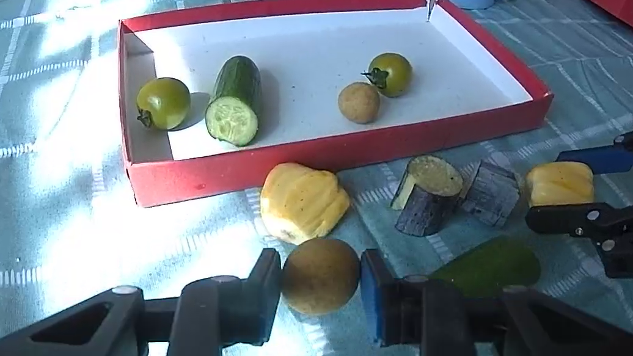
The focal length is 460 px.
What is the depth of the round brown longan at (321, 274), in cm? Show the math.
Physical span ≈ 2.5 cm
Edge pixels: (321, 238), (321, 316)
Span in the image = 316 − 238 = 78 px
Distance from the camera = focal length × physical span / span in the image = 460 × 2.5 / 78 = 14.7 cm
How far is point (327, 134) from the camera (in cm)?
30.9
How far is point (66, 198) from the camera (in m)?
0.239
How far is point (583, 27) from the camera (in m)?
0.582
